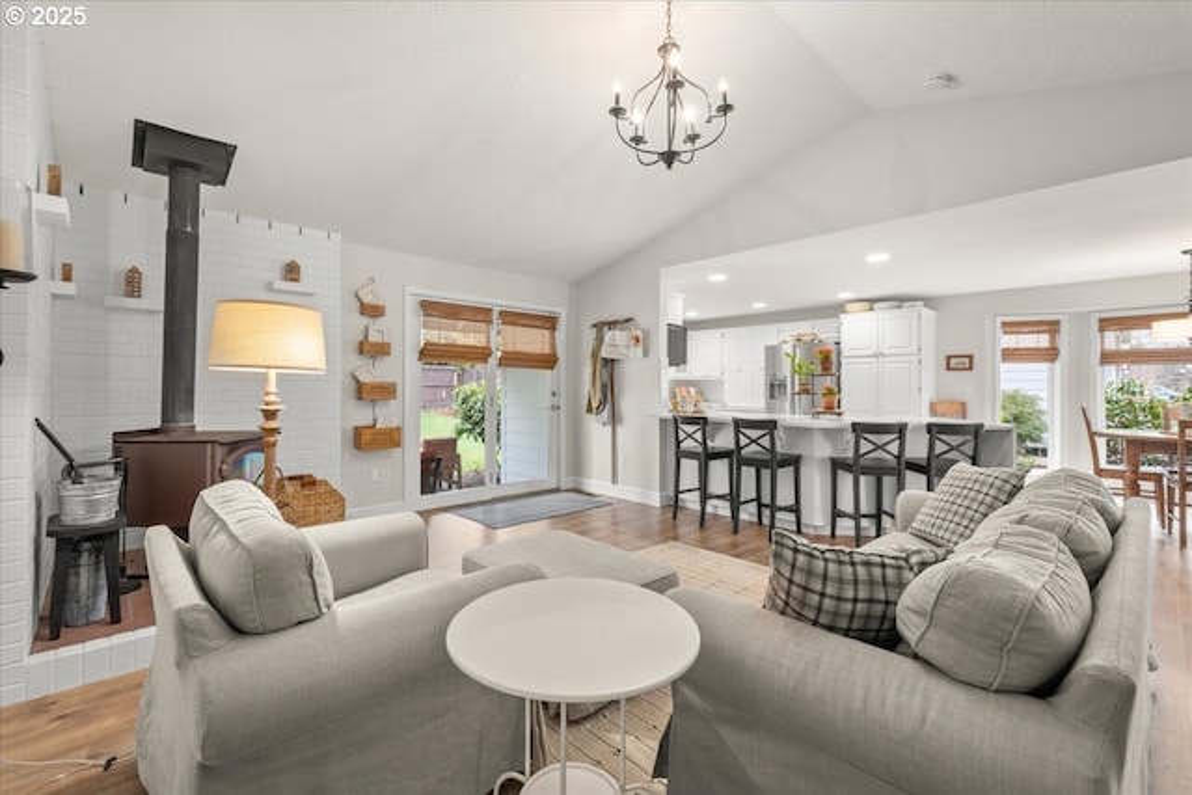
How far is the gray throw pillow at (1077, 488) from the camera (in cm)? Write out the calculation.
Edges: (1026, 477), (1124, 517)
Real span: about 35.3 cm
Span in pixels = sqrt((1124 - 1026)^2 + (517 - 477)^2) = 106 px
Focal length: about 560 px
Depth = focal length * real span / span in pixels = 560 * 35.3 / 106 = 186.5 cm
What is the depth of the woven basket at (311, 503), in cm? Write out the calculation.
Edges: (275, 501), (346, 501)
Real span: about 39.2 cm
Span in pixels = 346 - 275 = 71 px
Depth = focal length * real span / span in pixels = 560 * 39.2 / 71 = 309.2 cm
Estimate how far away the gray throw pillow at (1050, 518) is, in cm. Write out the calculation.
Edges: (988, 516), (1109, 562)
Real span: about 33.4 cm
Span in pixels = sqrt((1109 - 988)^2 + (562 - 516)^2) = 129 px
Depth = focal length * real span / span in pixels = 560 * 33.4 / 129 = 145.0 cm
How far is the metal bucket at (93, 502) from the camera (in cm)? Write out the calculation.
Edges: (58, 502), (119, 503)
Real span: about 24.5 cm
Span in pixels = sqrt((119 - 58)^2 + (503 - 502)^2) = 61 px
Depth = focal length * real span / span in pixels = 560 * 24.5 / 61 = 224.9 cm
